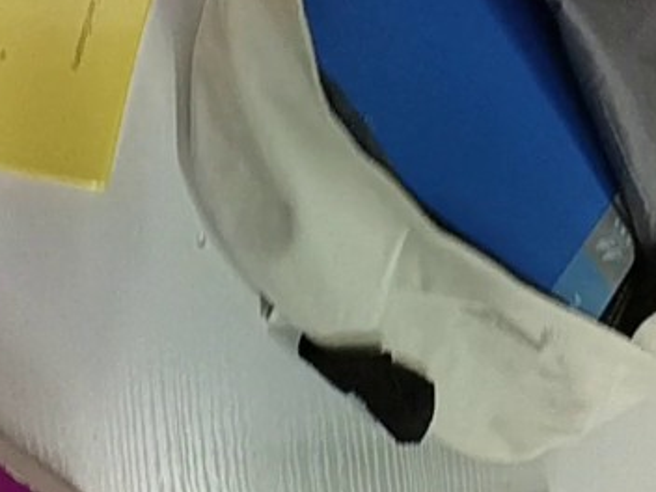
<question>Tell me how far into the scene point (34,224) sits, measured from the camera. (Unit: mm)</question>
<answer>227</answer>
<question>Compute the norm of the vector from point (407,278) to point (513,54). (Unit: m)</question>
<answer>0.140</answer>
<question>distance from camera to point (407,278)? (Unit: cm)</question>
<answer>24.4</answer>
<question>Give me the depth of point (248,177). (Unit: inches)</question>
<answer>9.3</answer>
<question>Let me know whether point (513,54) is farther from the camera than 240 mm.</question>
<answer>yep</answer>
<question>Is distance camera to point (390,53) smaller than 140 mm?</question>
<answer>nope</answer>
